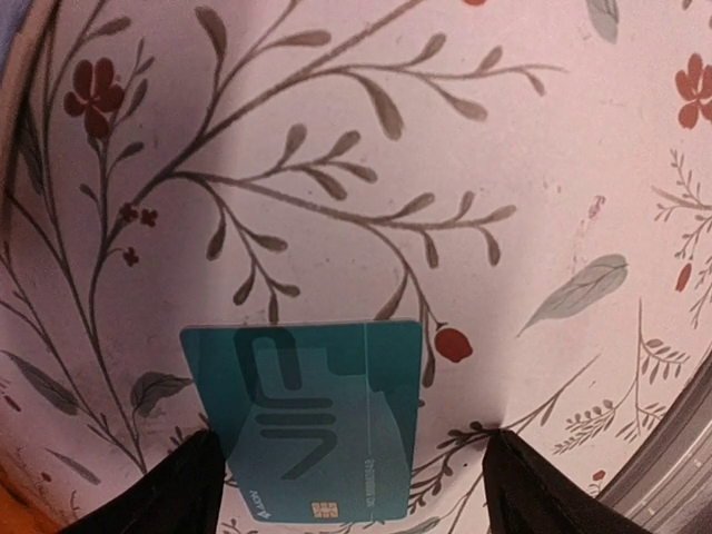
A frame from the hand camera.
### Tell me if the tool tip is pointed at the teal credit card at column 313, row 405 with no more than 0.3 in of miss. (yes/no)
No

